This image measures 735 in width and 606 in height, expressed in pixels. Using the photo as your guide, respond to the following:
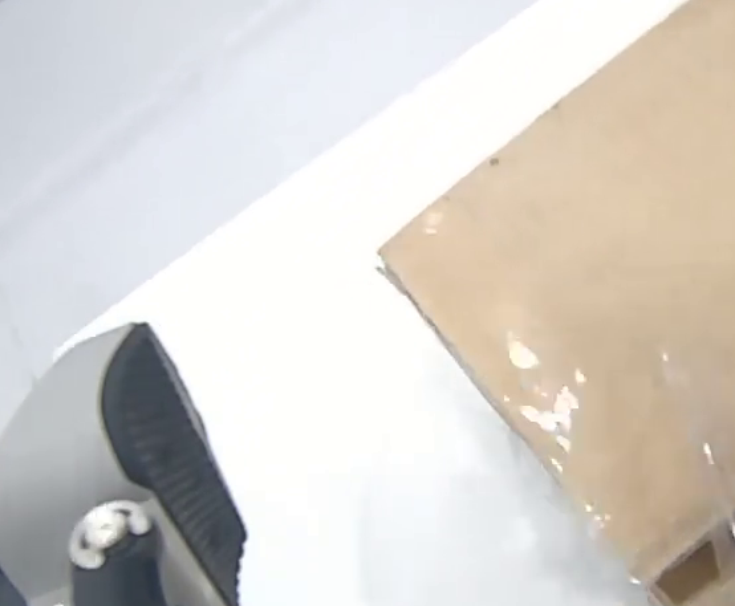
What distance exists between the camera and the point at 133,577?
7.7cm

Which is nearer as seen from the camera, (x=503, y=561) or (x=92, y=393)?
(x=92, y=393)

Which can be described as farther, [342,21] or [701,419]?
[342,21]

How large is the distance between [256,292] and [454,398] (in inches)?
5.68

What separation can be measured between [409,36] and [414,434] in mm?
1138

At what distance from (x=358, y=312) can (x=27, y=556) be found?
11.50 inches

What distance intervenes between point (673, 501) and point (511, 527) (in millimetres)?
183

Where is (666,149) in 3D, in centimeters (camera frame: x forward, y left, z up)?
(16.5, -8.1, 4.2)

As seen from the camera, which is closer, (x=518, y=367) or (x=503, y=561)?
(x=518, y=367)

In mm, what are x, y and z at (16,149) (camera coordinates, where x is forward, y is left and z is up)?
(1612, 810, 355)

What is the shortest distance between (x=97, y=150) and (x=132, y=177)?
0.137 m

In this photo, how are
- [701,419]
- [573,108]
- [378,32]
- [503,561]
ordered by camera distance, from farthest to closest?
[378,32] → [503,561] → [573,108] → [701,419]

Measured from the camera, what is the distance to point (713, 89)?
166 millimetres

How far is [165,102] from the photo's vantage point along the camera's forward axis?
4.866ft

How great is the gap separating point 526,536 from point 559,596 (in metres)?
0.032

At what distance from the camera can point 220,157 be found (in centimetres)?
137.1

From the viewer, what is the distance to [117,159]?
1.478 metres

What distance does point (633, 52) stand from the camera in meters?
0.181

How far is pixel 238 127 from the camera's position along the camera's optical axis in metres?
1.381

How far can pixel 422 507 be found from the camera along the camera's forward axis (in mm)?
321

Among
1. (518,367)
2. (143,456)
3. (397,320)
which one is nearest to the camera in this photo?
(143,456)

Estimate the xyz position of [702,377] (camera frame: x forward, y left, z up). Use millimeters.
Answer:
(139, -79, -17)

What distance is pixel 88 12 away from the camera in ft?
5.552
